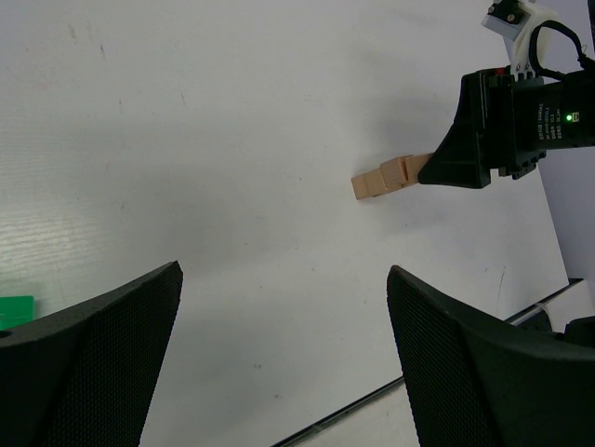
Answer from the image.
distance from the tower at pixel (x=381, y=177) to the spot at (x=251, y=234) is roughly 17.3 centimetres
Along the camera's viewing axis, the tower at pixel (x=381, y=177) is 44.6 centimetres out.
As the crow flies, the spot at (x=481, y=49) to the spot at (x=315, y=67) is 43.6 centimetres.
